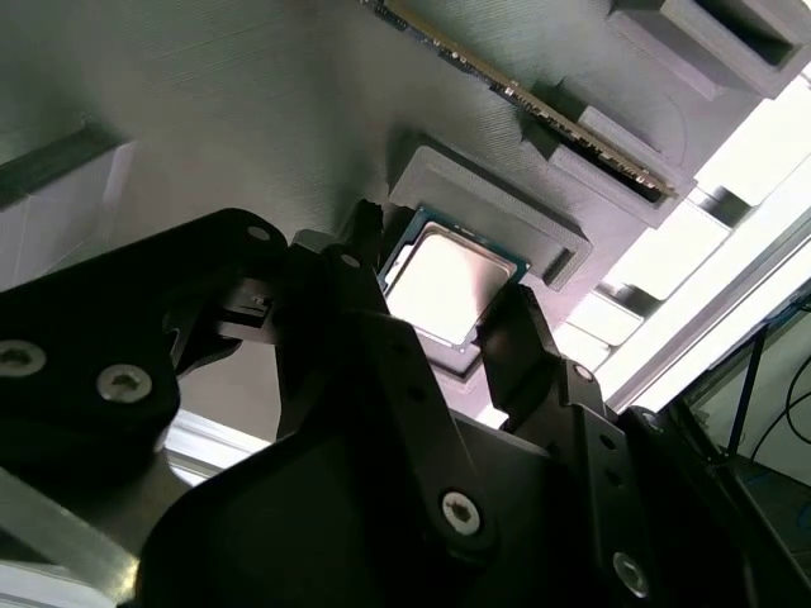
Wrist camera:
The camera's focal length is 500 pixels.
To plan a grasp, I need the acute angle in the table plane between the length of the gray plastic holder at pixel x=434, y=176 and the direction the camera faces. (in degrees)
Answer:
56°
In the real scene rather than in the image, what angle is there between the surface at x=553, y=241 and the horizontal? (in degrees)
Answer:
6°
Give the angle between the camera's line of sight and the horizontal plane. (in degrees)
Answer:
56°
